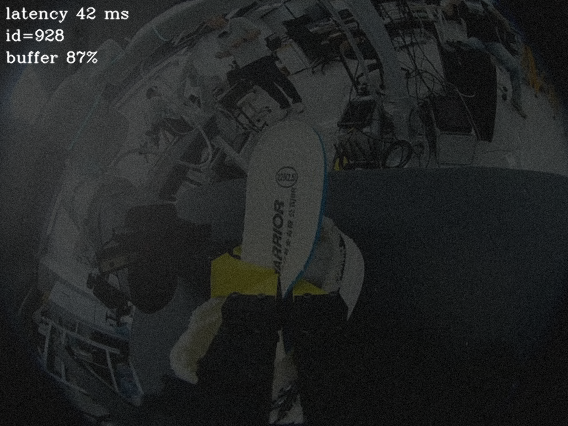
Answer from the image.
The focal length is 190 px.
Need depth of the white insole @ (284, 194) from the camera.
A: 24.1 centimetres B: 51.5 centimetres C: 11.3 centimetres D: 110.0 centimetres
C: 11.3 centimetres
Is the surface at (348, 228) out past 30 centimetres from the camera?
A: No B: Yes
A: No
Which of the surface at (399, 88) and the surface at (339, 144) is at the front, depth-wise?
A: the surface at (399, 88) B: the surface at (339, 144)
A: the surface at (399, 88)
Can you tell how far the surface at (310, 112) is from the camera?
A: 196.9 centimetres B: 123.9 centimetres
A: 196.9 centimetres
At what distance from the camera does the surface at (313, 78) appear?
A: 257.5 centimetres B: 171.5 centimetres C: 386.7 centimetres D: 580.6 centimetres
A: 257.5 centimetres
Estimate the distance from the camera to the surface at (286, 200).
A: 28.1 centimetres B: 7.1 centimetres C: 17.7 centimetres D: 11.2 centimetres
D: 11.2 centimetres
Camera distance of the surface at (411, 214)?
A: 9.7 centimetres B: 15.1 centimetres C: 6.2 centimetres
B: 15.1 centimetres
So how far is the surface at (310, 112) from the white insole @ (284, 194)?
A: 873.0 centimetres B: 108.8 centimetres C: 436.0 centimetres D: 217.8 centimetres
D: 217.8 centimetres
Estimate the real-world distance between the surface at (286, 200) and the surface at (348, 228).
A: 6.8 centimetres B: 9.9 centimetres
B: 9.9 centimetres
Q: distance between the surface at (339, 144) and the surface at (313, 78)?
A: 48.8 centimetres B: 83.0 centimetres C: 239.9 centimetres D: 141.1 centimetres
C: 239.9 centimetres
